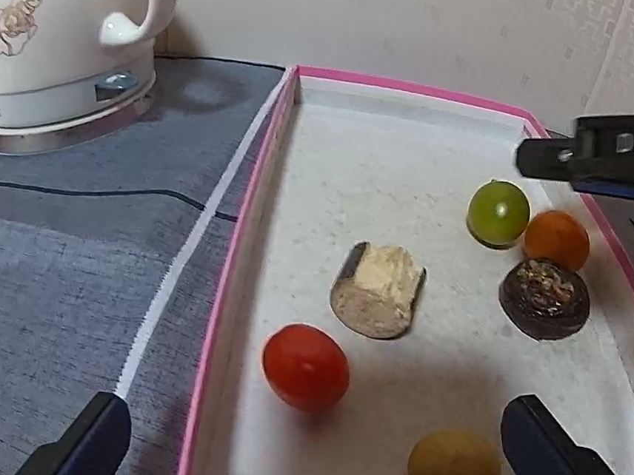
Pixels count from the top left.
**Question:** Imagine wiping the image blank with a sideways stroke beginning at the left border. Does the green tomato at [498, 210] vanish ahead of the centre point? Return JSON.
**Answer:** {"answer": "no"}

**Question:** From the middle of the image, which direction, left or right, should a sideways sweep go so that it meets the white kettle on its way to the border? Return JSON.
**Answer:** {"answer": "left"}

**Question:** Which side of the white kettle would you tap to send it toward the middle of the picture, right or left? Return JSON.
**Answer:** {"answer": "left"}

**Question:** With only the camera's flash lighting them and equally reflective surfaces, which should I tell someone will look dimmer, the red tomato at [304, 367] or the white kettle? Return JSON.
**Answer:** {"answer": "the white kettle"}

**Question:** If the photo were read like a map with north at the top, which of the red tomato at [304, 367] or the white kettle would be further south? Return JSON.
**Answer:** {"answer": "the red tomato"}

